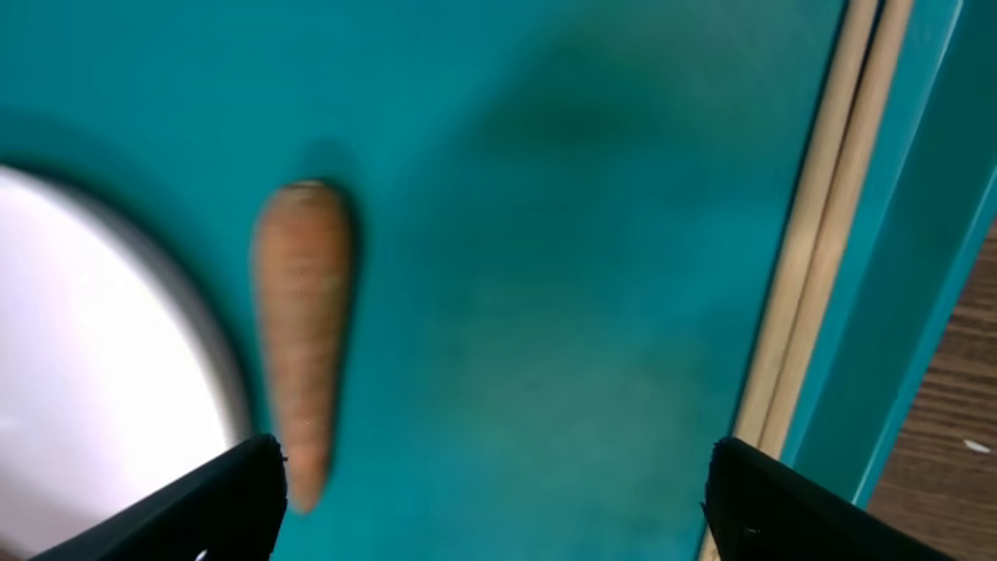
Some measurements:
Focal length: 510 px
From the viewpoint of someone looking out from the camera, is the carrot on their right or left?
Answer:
Left.
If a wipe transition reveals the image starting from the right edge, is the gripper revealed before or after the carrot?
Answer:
Before.
